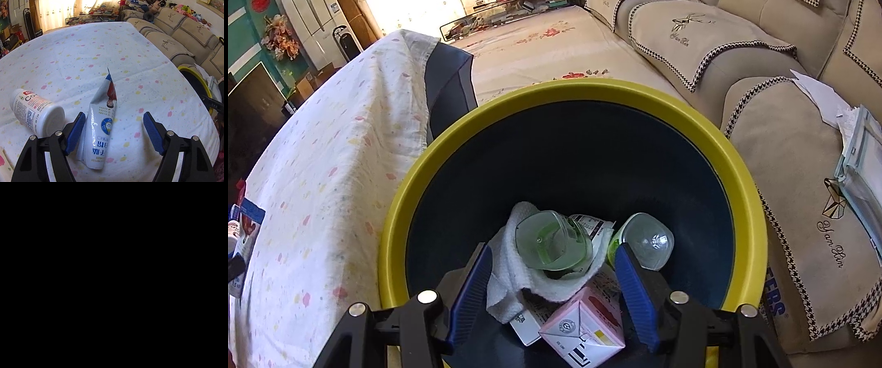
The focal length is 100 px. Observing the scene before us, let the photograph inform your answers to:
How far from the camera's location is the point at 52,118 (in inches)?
3.13

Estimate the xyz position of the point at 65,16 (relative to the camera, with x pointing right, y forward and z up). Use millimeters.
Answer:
(-1185, 1680, 1876)

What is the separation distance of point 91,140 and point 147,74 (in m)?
0.155

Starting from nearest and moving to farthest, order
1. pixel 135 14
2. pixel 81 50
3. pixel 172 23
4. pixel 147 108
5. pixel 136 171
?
pixel 136 171 → pixel 147 108 → pixel 81 50 → pixel 172 23 → pixel 135 14

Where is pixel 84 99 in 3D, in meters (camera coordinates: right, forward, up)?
(-0.041, 0.137, -0.012)

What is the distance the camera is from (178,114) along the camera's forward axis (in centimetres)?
14.0

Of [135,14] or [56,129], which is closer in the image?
[56,129]

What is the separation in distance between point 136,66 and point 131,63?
0.013m

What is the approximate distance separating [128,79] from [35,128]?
0.509 feet

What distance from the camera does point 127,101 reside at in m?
0.144

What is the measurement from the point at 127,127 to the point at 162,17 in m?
2.155

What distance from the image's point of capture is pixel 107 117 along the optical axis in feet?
0.375

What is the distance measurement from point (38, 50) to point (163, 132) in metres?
0.307

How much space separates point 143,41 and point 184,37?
58.06 inches

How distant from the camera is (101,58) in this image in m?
0.192

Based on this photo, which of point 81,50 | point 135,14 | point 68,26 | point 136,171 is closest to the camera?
point 136,171

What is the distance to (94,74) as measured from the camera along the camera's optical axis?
16.6 centimetres

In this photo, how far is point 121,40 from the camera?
0.244 m

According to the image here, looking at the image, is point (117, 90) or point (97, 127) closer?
point (97, 127)

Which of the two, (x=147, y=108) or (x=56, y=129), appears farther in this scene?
(x=147, y=108)

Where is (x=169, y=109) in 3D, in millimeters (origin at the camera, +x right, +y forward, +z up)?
(100, 144, -33)

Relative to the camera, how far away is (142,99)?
14.8 centimetres

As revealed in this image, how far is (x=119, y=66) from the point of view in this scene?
0.605 ft
